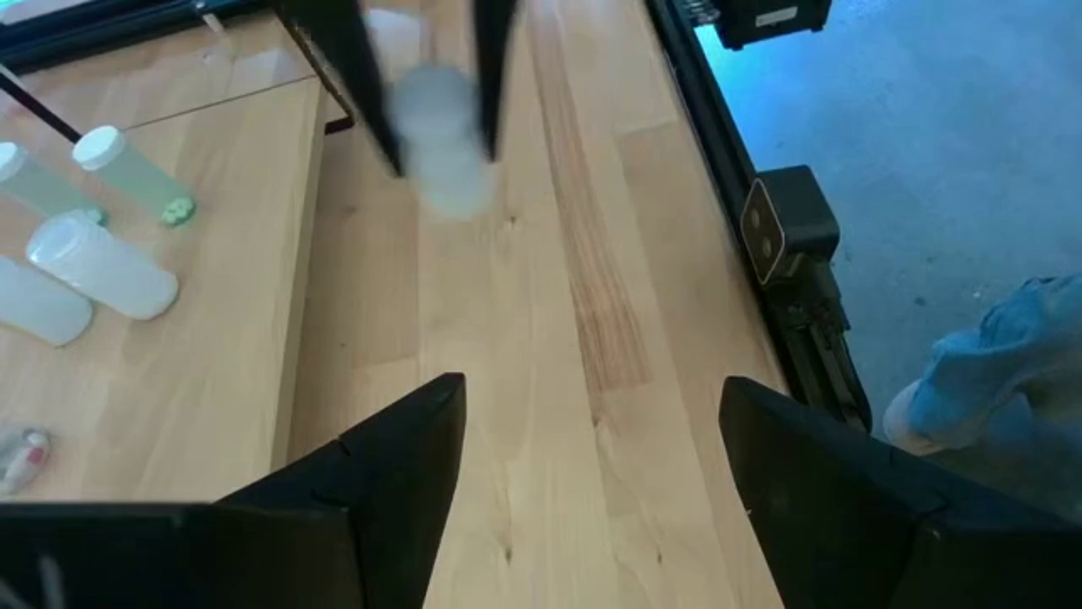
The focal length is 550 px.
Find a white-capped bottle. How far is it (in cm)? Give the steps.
Pixel: (31, 185)
Edges: (32, 208), (58, 174)
Span in pixels = sqrt((58 - 32)^2 + (208 - 174)^2) = 43 px
True span ≈ 2.5 cm
Depth = focal length * true span / span in pixels = 550 * 2.5 / 43 = 32.0 cm
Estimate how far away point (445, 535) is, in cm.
26.6
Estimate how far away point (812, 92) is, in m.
1.429
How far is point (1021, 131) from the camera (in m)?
1.254
